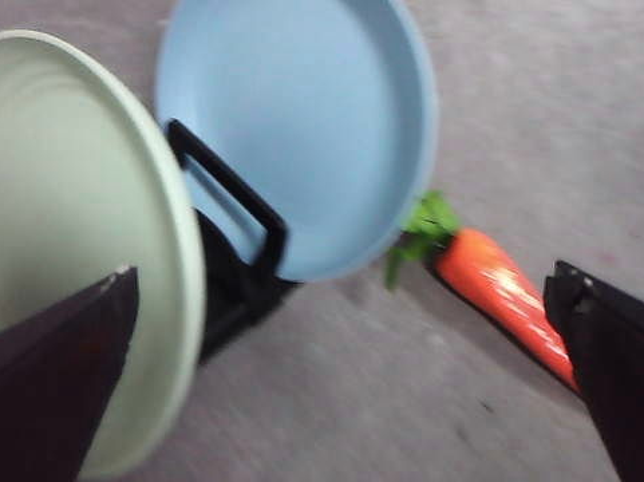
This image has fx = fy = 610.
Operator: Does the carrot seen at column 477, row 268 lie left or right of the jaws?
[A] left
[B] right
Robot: [B]
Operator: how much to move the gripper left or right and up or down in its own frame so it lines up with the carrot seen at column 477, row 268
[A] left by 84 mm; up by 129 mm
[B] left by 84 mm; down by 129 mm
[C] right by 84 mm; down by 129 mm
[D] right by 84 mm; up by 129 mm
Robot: [C]
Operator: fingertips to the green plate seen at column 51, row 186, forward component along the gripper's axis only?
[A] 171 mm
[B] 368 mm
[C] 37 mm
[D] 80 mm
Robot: [A]
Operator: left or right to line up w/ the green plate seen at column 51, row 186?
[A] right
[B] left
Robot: [B]
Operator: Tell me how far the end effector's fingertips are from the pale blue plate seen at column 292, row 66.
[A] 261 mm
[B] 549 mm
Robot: [A]
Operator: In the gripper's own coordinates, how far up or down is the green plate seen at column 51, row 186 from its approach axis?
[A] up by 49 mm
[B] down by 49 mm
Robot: [B]
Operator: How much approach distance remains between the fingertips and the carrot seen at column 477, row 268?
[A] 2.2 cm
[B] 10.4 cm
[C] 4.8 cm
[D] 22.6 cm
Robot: [D]
